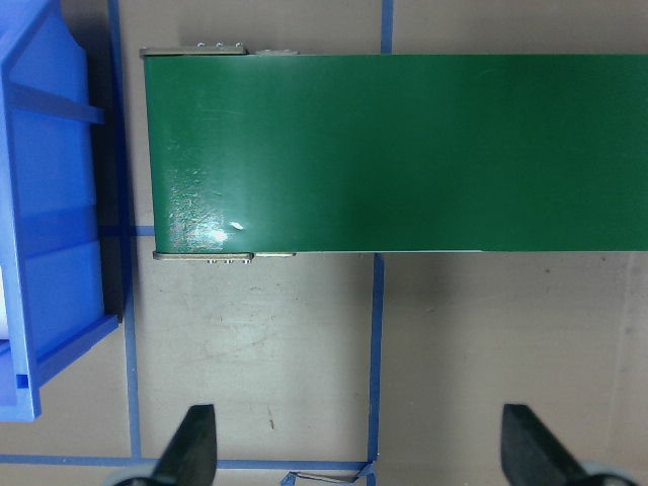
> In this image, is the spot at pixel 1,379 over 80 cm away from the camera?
nope
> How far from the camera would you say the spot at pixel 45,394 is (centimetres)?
The depth is 46.6 cm.
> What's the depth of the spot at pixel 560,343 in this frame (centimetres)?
I'd estimate 45.6 cm.
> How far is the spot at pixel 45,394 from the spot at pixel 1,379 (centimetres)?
Around 12.9 cm.
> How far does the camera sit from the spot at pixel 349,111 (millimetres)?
It's roughly 356 mm from the lens.
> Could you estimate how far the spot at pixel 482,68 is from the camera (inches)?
About 13.8 in.
